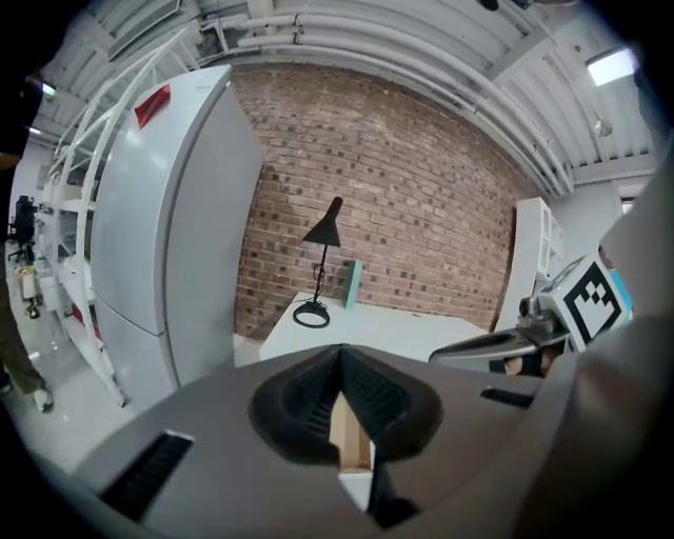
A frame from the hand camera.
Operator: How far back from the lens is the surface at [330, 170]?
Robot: about 84.8 cm
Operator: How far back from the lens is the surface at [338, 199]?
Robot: about 65.8 cm
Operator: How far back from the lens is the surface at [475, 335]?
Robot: about 70.2 cm
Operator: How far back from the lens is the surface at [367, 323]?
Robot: about 66.1 cm
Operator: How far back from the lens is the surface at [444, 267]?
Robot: about 99.7 cm
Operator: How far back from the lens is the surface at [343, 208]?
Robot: about 88.3 cm
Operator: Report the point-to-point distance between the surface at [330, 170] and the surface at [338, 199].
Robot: about 34.2 cm
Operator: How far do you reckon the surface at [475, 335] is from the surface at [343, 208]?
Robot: about 106.1 cm
